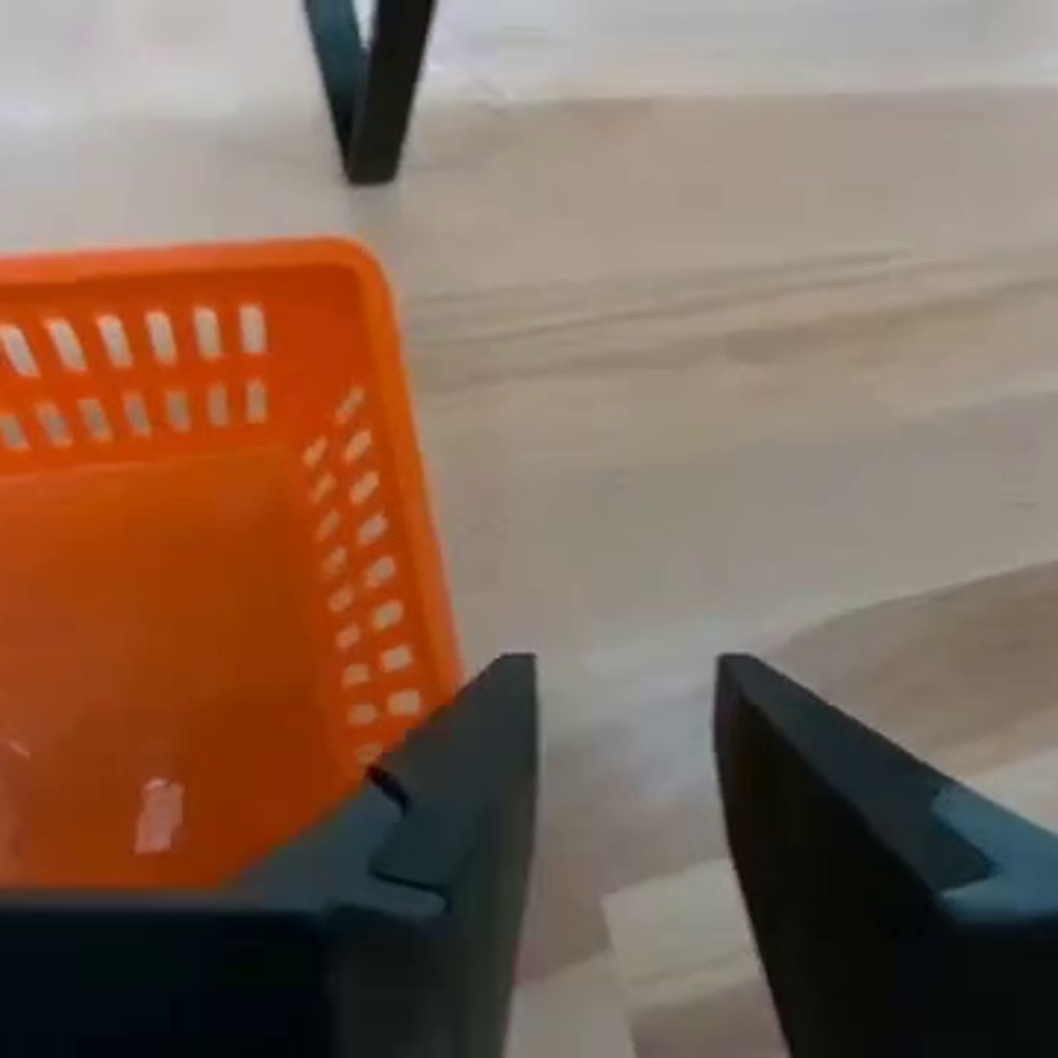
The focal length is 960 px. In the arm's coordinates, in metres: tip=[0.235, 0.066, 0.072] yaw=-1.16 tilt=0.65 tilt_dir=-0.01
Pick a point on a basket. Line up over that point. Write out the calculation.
Basket: at (33, 636)
Spot straight below the gripper: (478, 730)
Offset right in the picture ≈ -0.082 m
Offset up in the picture ≈ 0.016 m
Picture right, in the arm's axes = (cos(yaw), sin(yaw)) = (cos(-1.16), sin(-1.16)) = (0.399, -0.917)
Picture up, in the arm's axes = (-sin(yaw), cos(yaw)) = (0.917, 0.399)
Move = offset right × picture right + offset up × picture up = -0.082 × (0.399, -0.917) + 0.016 × (0.917, 0.399) = (-0.018, 0.082) m
Goal = tip + move = (0.235, 0.066) + (-0.018, 0.082) = (0.217, 0.148) m
Distance to move = √((-0.018)² + 0.082²) = 0.084 m
Lined up before the move (within 0.02 m)? 0.084 ≥ 0.02, so no
